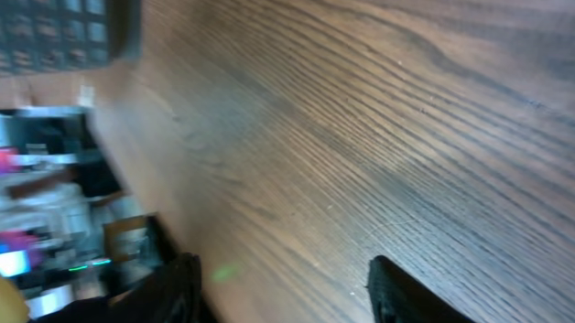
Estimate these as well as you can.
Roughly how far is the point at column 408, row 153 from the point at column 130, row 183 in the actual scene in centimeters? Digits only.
54.8

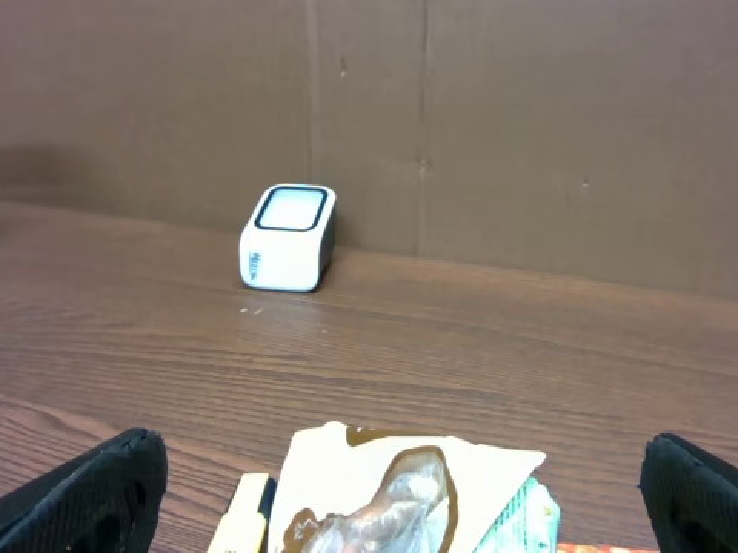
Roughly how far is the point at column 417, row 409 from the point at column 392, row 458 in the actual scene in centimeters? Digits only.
11.3

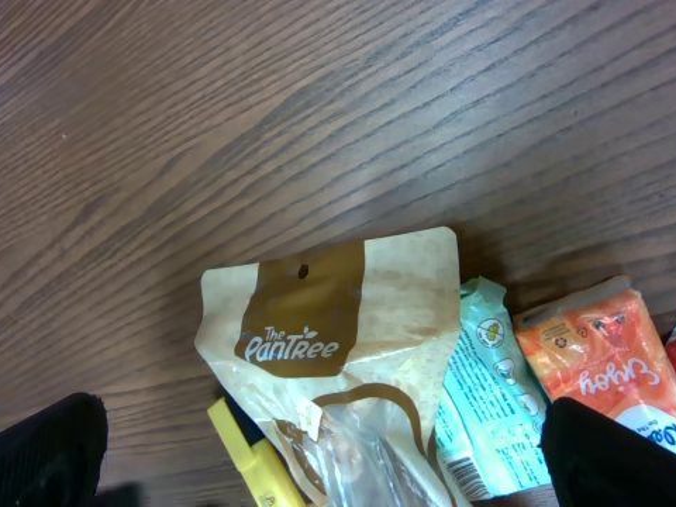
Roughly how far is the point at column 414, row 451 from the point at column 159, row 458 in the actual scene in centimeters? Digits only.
19.9

